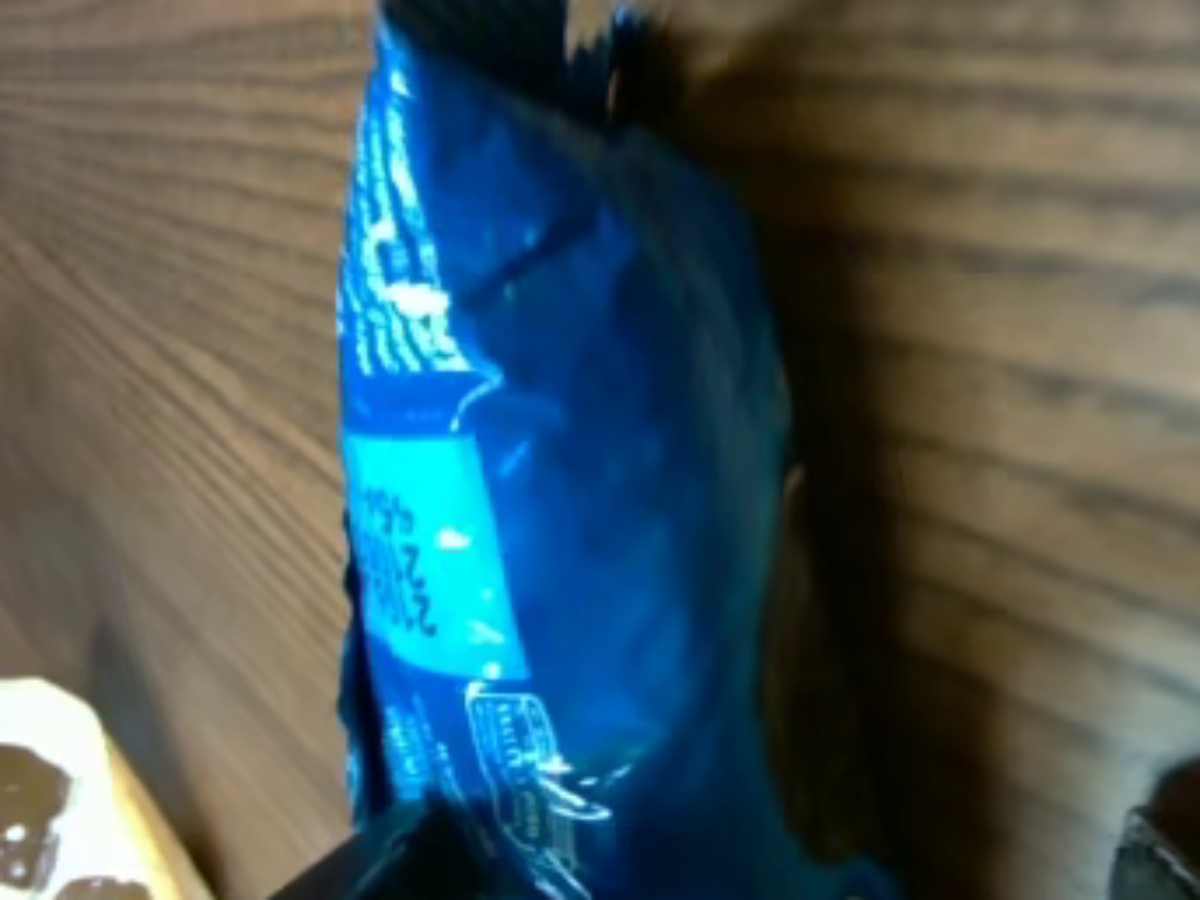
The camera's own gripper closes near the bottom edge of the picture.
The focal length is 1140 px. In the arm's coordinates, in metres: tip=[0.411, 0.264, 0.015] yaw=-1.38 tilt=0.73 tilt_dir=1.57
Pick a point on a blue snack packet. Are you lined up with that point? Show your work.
Blue snack packet: at (593, 677)
Spot straight below the gripper: (770, 866)
Error right in the picture ≈ -0.005 m
Error up in the picture ≈ 0.021 m
Picture right, in the arm's axes = (cos(yaw), sin(yaw)) = (cos(-1.38), sin(-1.38)) = (0.190, -0.982)
Picture up, in the arm's axes = (-sin(yaw), cos(yaw)) = (0.982, 0.190)
Move = error right · picture right + error up · picture up = -0.005 · (0.190, -0.982) + 0.021 · (0.982, 0.190) = (0.020, 0.009) m
New position = tip + move = (0.411, 0.264) + (0.020, 0.009) = (0.431, 0.273) m
Length of the move = √(0.020² + 0.009²) = 0.022 m
Lined up (within 0.02 m)? 0.022 ≥ 0.02, so no
